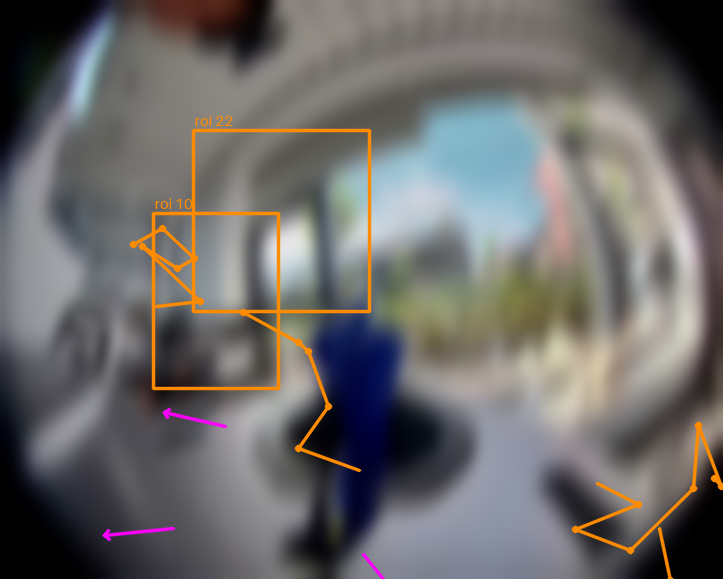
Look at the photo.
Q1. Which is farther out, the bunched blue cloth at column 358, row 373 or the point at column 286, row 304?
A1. the point at column 286, row 304

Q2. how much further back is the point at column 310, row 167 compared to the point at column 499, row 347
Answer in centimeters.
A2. 28.3 cm

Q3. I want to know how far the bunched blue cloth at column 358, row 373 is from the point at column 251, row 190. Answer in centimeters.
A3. 204.8 cm

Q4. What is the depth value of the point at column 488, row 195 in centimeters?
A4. 83.9 cm

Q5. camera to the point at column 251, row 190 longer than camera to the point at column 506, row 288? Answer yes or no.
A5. yes

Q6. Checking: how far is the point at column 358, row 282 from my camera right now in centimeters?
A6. 110.8 cm

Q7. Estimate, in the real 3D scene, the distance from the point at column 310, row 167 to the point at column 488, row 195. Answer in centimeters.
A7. 123.6 cm

